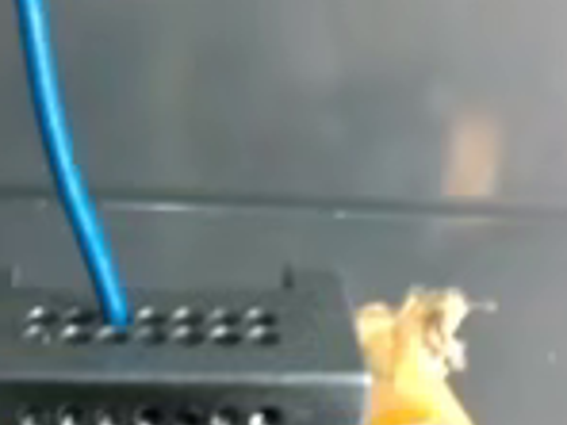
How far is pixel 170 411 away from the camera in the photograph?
0.108 meters

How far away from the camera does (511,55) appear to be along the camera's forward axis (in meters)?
0.219

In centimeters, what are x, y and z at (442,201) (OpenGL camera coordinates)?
(3.0, 0.2, -22.6)

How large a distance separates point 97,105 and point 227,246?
40 mm

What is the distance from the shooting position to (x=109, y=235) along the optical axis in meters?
0.240

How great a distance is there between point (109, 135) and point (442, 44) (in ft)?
0.224

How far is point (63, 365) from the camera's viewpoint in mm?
107

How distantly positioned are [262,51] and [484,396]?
0.265 ft

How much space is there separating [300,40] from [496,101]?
0.038 metres

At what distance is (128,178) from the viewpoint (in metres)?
0.237

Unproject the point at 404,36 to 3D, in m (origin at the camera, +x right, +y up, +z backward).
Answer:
(0.022, 0.033, -0.222)

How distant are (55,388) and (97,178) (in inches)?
5.36

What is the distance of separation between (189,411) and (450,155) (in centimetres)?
12.7

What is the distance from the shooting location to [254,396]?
4.26 inches

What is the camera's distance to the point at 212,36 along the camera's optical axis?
22.9 cm

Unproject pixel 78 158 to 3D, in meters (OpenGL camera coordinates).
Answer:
(-0.043, 0.011, -0.239)

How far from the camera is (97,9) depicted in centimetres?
23.2

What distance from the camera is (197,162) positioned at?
0.768 ft
